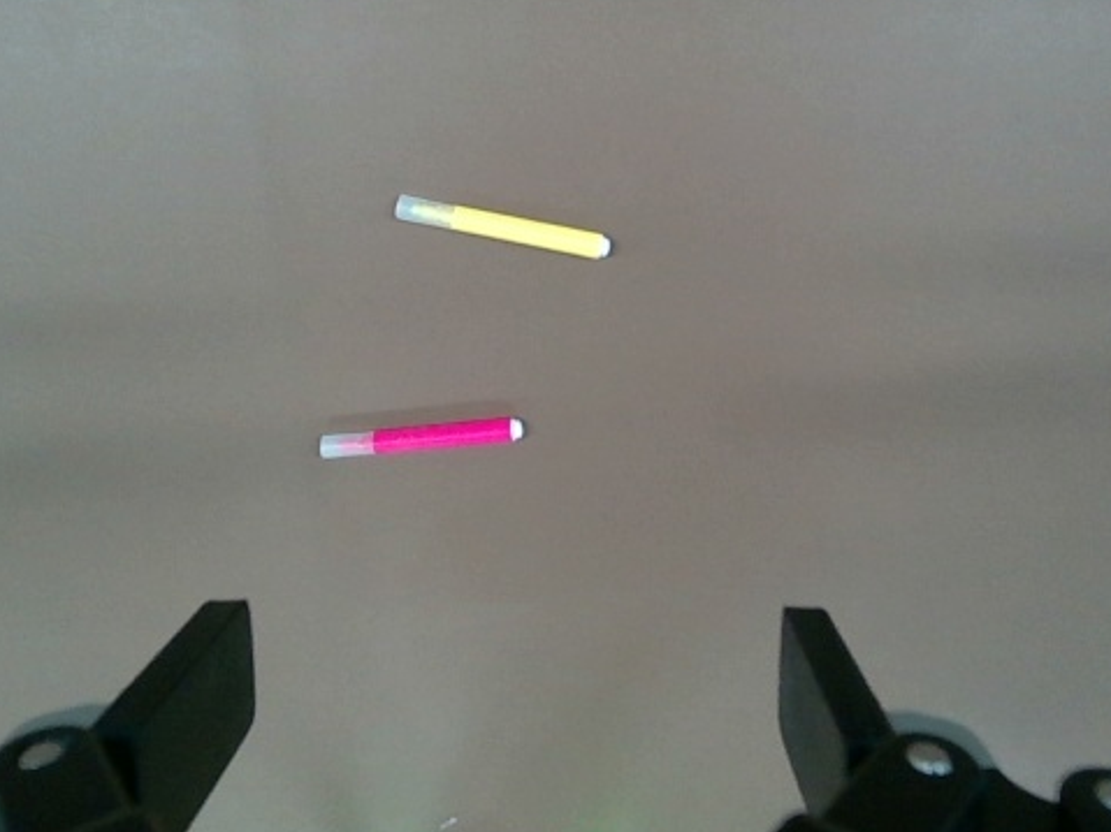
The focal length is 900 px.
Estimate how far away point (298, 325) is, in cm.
57.9
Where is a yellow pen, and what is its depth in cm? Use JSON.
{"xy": [502, 228], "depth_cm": 55.5}
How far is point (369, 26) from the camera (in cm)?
53.5
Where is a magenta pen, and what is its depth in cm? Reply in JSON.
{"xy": [423, 439], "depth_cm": 59.4}
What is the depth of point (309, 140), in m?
0.551
